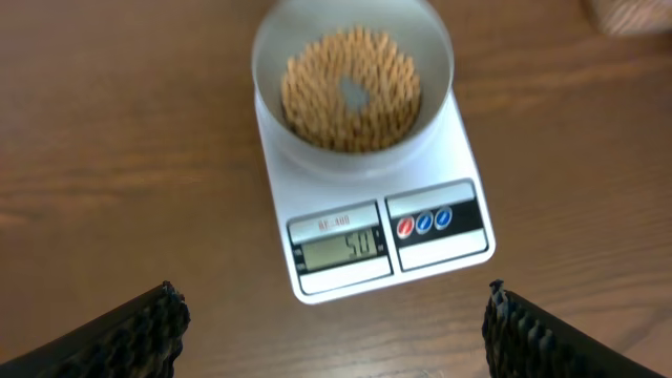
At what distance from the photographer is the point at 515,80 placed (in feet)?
0.961

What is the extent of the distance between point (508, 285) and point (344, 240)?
131 mm

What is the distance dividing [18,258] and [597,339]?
0.445 meters

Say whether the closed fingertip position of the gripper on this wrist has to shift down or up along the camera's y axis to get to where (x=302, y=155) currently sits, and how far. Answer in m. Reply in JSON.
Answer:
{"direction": "up", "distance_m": 0.055}

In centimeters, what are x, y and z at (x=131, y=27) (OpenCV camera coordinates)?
(-18.5, -14.4, 30.1)

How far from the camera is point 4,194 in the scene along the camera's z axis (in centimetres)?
27.1

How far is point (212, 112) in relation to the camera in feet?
0.937

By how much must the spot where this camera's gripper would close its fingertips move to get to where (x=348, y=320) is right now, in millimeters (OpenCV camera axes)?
(8, 64, 159)

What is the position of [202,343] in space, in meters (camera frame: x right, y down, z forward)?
(-0.101, 0.114, 0.250)

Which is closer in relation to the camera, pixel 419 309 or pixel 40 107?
pixel 419 309

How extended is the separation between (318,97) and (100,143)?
0.191 metres

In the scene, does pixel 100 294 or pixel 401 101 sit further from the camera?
pixel 100 294

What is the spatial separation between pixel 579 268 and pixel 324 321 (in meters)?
0.200

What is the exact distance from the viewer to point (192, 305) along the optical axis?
0.255 m

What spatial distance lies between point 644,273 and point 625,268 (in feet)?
0.048

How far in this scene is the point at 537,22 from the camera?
30.4 centimetres

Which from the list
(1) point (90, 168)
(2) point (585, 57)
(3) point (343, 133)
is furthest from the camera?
(2) point (585, 57)

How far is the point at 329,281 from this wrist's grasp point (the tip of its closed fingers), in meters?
0.152

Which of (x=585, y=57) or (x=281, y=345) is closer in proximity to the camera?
(x=281, y=345)

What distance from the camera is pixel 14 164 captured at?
27.6 cm

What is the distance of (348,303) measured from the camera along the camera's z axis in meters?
0.256

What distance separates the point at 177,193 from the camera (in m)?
0.272

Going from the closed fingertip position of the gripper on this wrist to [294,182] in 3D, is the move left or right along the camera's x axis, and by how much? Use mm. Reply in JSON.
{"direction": "left", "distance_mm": 32}

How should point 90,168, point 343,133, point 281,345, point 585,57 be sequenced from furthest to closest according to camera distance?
point 585,57, point 90,168, point 281,345, point 343,133

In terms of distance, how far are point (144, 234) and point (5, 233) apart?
109 millimetres

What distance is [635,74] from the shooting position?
295mm

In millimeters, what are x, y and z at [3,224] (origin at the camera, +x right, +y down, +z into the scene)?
(-264, 27, 266)
